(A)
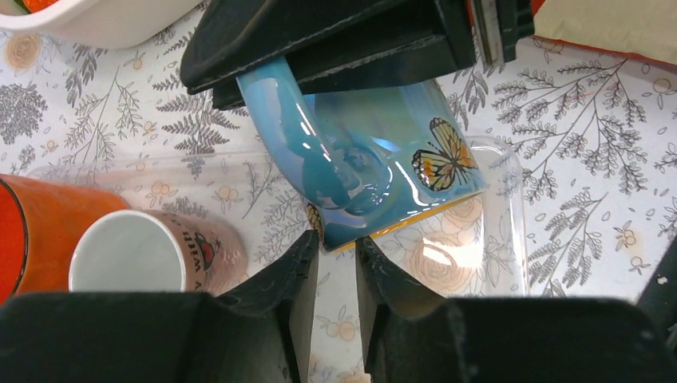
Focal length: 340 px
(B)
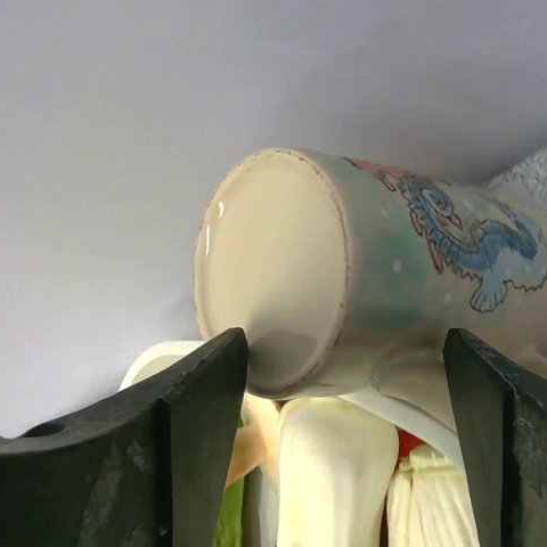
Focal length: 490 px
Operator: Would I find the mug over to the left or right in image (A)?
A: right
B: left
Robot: B
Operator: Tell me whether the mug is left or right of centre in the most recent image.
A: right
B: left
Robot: A
